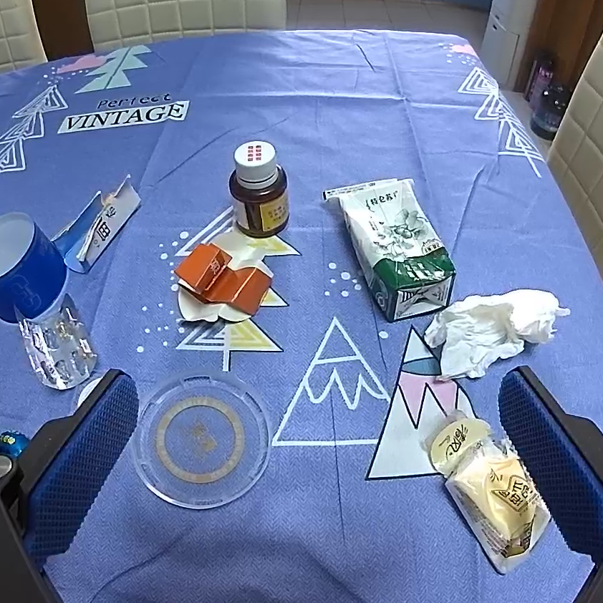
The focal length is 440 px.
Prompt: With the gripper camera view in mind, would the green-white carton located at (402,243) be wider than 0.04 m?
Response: yes

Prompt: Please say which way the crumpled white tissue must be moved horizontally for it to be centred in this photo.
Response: left

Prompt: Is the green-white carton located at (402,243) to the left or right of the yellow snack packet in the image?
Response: left

